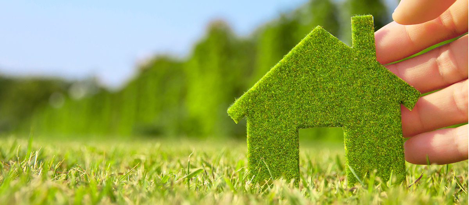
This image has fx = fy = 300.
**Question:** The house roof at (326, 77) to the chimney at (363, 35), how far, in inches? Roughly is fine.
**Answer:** That's roughly 1 inch.

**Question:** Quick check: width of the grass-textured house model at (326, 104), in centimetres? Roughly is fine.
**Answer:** Somewhere near 8 centimetres.

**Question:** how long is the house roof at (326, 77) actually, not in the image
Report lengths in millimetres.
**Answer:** Looks like 76 millimetres.

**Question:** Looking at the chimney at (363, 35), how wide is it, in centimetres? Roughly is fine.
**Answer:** I'd say 1 centimetre.

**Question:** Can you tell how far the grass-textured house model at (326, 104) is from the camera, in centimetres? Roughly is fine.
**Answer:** Maybe 13 centimetres.

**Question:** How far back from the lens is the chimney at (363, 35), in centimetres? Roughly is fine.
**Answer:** It's 13 centimetres away.

